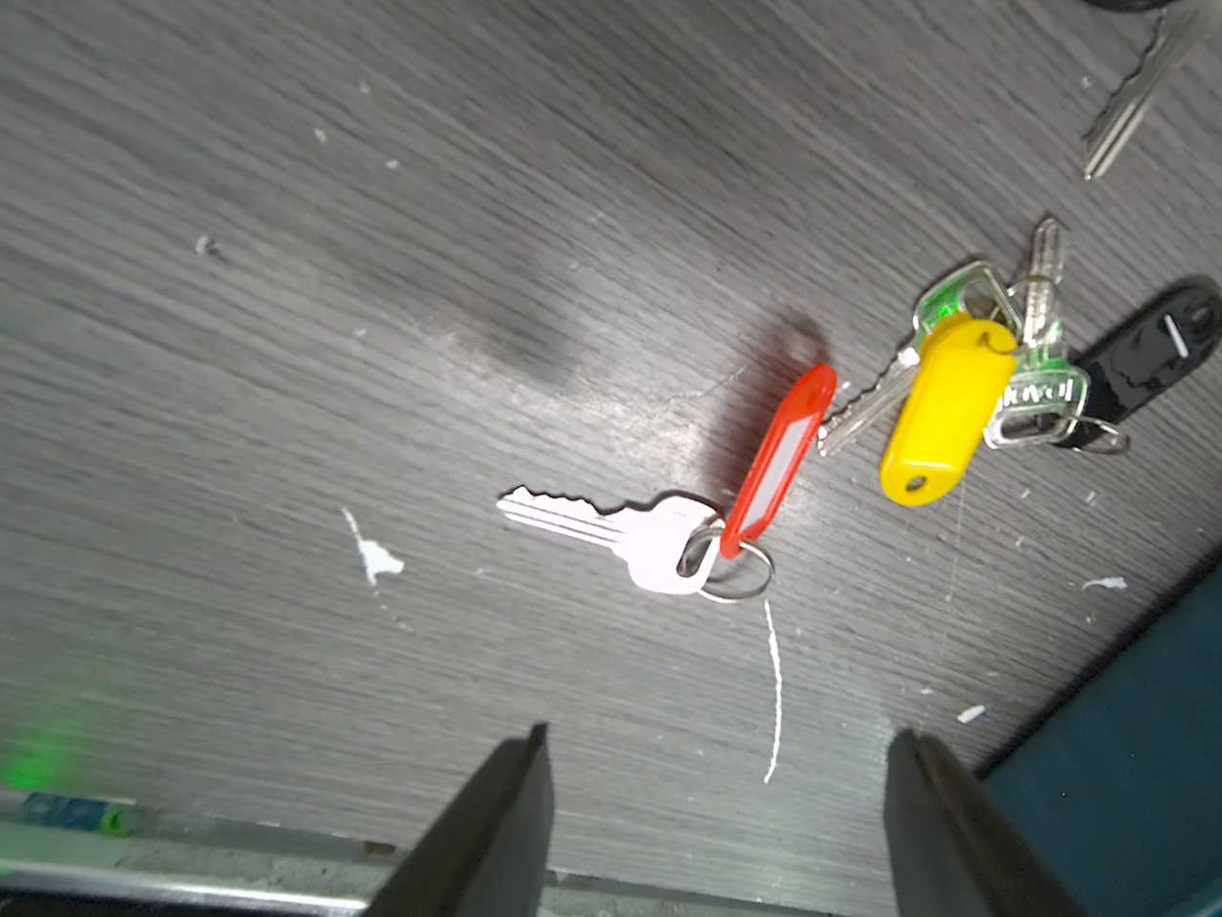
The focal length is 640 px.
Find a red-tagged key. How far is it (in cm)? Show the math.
Location: (802, 413)
Edge pixels: (729, 558), (825, 365)
Size in the image = √((825 − 729)² + (558 − 365)²) = 216 px
Actual size ≈ 5.0 cm
Distance = focal length × actual size / size in the image = 640 × 5.0 / 216 = 14.8 cm
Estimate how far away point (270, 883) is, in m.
0.19
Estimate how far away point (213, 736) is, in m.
0.16
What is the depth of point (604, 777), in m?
0.20
